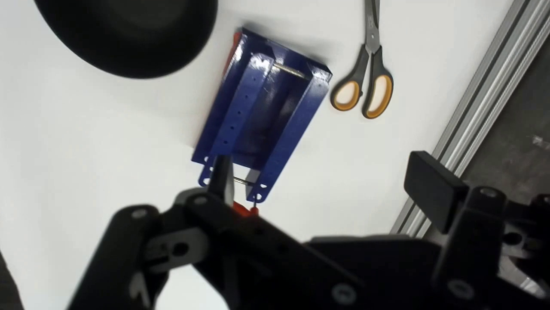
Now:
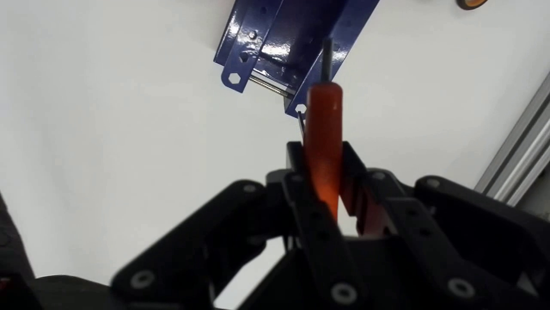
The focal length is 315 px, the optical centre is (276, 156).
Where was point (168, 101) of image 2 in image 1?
[153, 181]
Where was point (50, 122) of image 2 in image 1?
[52, 198]
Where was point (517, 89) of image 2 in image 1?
hidden
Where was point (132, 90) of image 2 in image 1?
[123, 174]
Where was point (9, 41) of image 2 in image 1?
[18, 142]
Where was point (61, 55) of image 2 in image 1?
[62, 151]
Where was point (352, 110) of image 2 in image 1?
[297, 182]
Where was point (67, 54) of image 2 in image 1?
[68, 150]
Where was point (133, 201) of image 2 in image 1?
hidden
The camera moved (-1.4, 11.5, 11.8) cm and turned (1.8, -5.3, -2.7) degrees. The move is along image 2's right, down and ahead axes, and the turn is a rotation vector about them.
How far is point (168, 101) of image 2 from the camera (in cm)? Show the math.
Same point in image 1: (153, 181)
Lens distortion: small
Without the rotation = (153, 181) rotated by (-1.8, 5.3, 2.7) degrees = (184, 185)
Disparity in y = 185 - 101 = 84 px
Pixels from centre = 185 - 156 = 29 px
Depth = (focal length * move down - pixels from centre * move ahead) / disparity = (315 * 11.5 - 29 * 11.8) / 84 = (3622.5 - 342.2) / 84 = 3280.3 / 84 = 39.1 cm
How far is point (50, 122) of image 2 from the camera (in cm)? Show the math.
Same point in image 1: (52, 198)
Lens distortion: small
Without the rotation = (52, 198) rotated by (-1.8, 5.3, 2.7) degrees = (91, 196)
Disparity in y = 196 - 122 = 74 px
Pixels from centre = 196 - 156 = 40 px
Depth = (focal length * move down - pixels from centre * move ahead) / disparity = (315 * 11.5 - 40 * 11.8) / 74 = (3622.5 - 472) / 74 = 3150.5 / 74 = 42.6 cm
